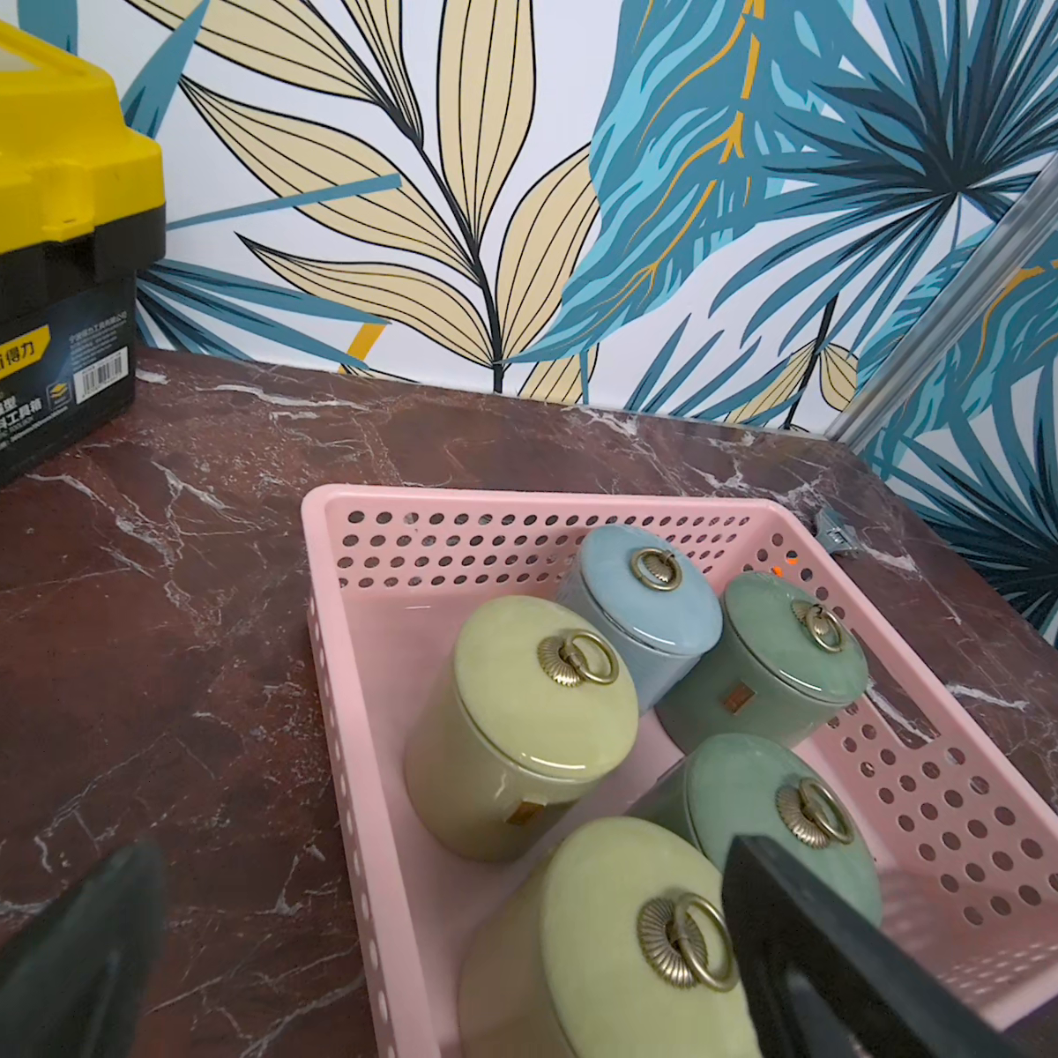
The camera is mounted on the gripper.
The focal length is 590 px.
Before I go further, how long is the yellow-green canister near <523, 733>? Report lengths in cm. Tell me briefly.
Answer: It comes to about 11.2 centimeters.
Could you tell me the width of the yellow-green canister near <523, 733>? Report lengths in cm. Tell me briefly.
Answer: Approximately 6.9 centimeters.
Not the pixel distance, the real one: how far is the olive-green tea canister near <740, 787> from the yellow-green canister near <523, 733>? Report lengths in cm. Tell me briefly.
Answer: Straight line: 9.0 centimeters.
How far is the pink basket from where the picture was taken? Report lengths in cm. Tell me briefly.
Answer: Depth: 29.6 centimeters.
